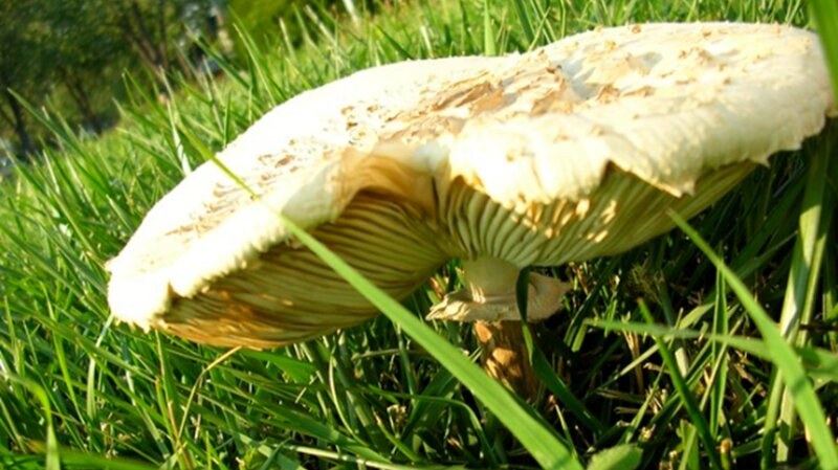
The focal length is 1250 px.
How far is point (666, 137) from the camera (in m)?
0.231
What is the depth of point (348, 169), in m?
0.247
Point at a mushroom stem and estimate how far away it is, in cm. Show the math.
Pixel: (501, 316)
Opposite edges: (483, 256), (527, 397)
Apparent size = √((527 - 483)² + (397 - 256)²) = 148 px
True size ≈ 3.8 cm
Depth = focal length × true size / apparent size = 1250 × 3.8 / 148 = 32.1 cm
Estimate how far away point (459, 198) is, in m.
0.261
